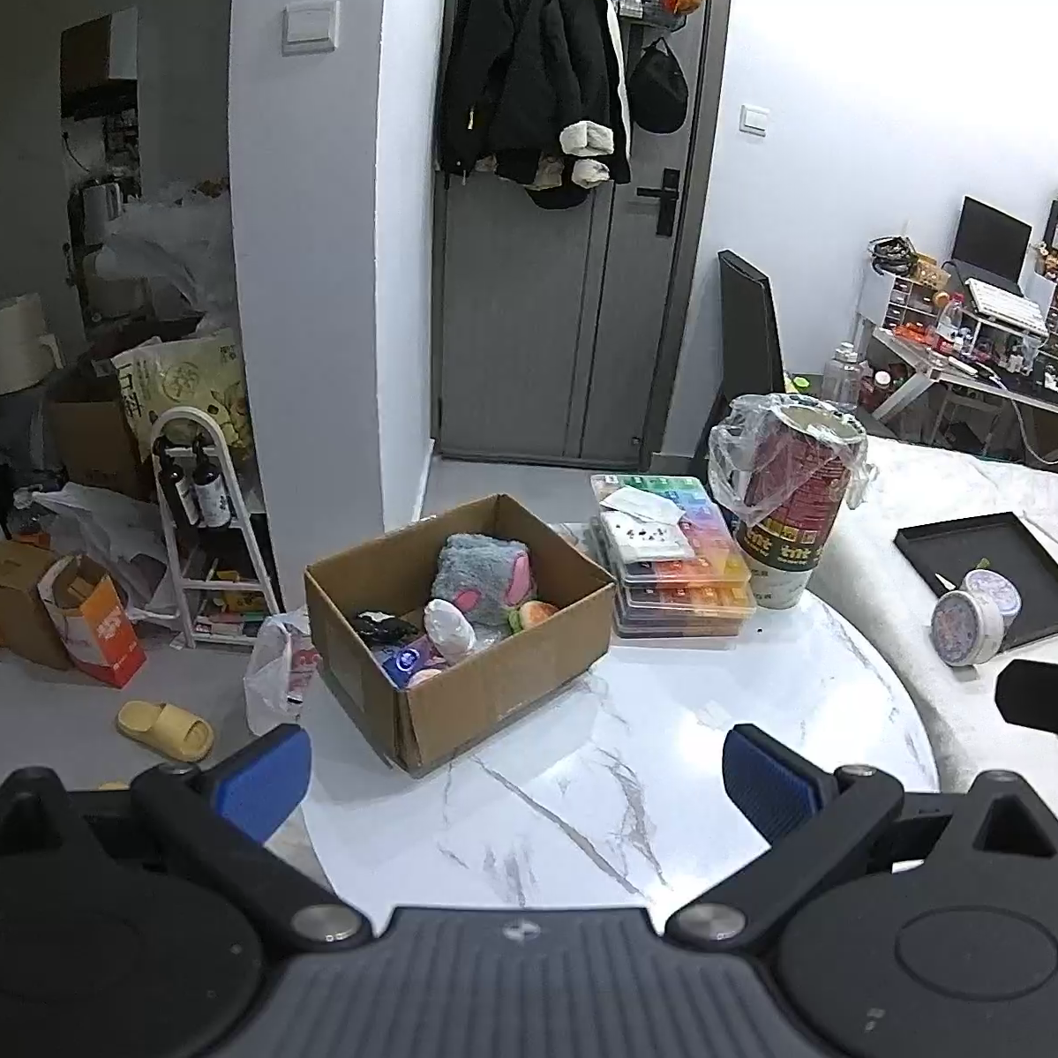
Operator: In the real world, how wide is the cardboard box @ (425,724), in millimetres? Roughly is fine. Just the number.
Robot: 224
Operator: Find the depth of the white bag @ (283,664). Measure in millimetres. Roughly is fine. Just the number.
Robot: 1096
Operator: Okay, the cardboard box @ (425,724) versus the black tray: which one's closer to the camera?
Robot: cardboard box
